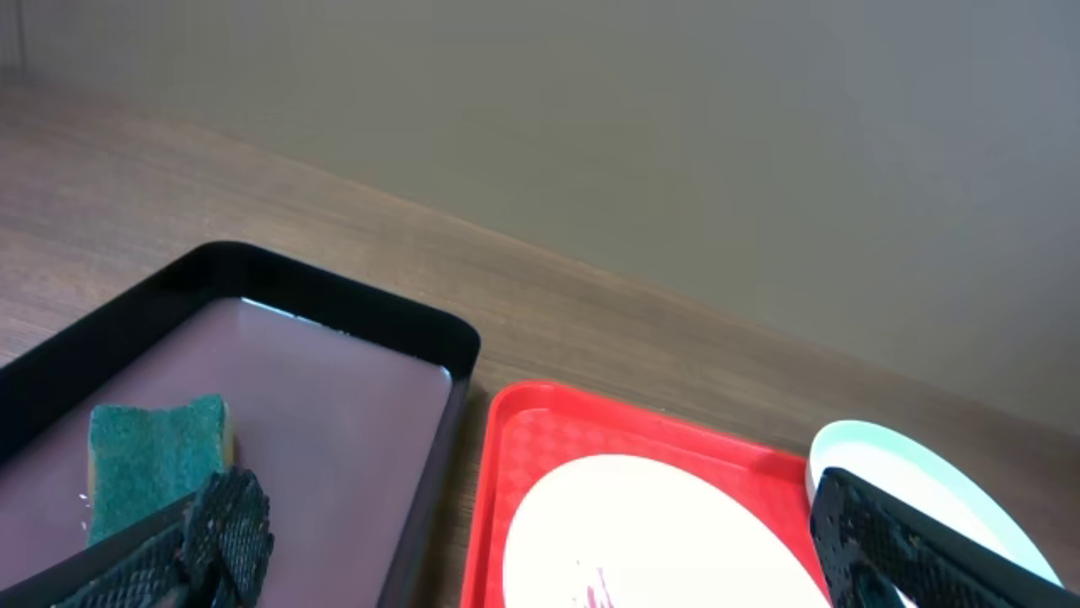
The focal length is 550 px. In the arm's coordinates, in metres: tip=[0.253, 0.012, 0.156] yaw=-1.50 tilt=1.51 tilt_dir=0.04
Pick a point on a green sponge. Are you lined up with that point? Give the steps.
Green sponge: at (159, 448)
Going straight down, the gripper lands: below the picture
Gap right in the picture ≈ -0.122 m
Gap up in the picture ≈ 0.106 m
Picture right, in the arm's axes = (cos(yaw), sin(yaw)) = (cos(-1.50), sin(-1.50)) = (0.071, -0.997)
Picture up, in the arm's axes = (-sin(yaw), cos(yaw)) = (0.997, 0.071)
Move = gap right × picture right + gap up × picture up = -0.122 × (0.071, -0.997) + 0.106 × (0.997, 0.071) = (0.097, 0.129) m
New position = tip + move = (0.253, 0.012) + (0.097, 0.129) = (0.350, 0.141) m
Distance to move = √(0.097² + 0.129²) = 0.161 m
Lined up (within 0.02 m)? 0.161 ≥ 0.02, so no
